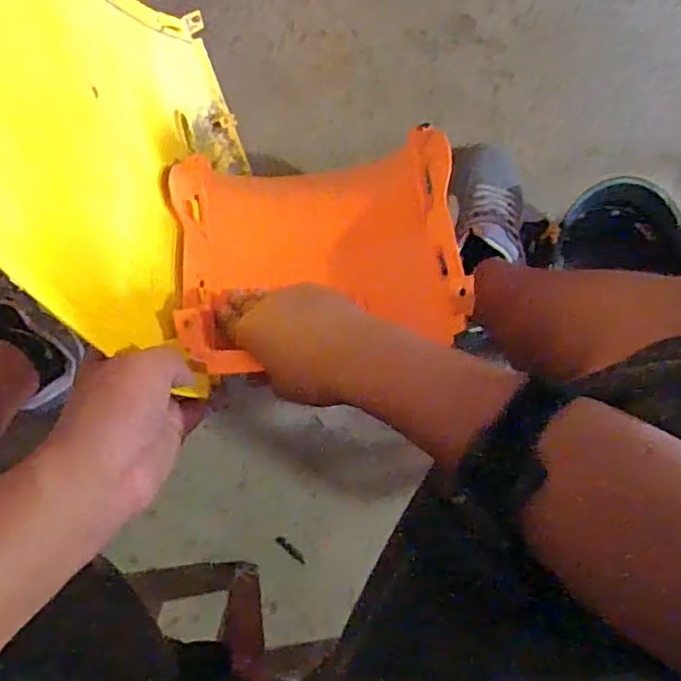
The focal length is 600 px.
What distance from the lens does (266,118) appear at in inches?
30.61

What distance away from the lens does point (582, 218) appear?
713 mm

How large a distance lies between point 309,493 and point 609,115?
0.646 meters

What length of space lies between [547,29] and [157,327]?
0.698 meters

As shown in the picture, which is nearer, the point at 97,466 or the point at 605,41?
the point at 97,466

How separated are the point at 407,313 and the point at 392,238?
8.3cm

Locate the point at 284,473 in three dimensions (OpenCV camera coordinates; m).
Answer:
(-0.073, 0.173, 0.777)

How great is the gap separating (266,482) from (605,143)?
2.103ft

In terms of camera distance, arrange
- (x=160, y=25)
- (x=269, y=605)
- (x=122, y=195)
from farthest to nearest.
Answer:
(x=269, y=605), (x=160, y=25), (x=122, y=195)

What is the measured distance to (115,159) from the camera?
0.457 metres

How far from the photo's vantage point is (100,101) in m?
0.449

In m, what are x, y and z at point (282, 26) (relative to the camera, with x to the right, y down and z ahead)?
(-0.075, -0.407, 0.773)

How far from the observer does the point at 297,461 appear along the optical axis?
2.544 ft

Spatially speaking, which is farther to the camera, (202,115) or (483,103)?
(483,103)

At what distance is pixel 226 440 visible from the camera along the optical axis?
2.534ft

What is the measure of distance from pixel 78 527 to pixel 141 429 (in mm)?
57

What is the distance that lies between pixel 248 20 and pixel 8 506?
68.9 centimetres

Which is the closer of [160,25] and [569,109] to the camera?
[160,25]

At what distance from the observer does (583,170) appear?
2.617 ft

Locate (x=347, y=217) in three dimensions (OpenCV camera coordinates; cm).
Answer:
(0.6, -10.8, 52.4)

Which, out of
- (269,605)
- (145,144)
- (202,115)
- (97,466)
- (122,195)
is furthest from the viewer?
(269,605)

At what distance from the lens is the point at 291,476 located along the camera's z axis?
0.776m

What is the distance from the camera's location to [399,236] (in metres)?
0.497
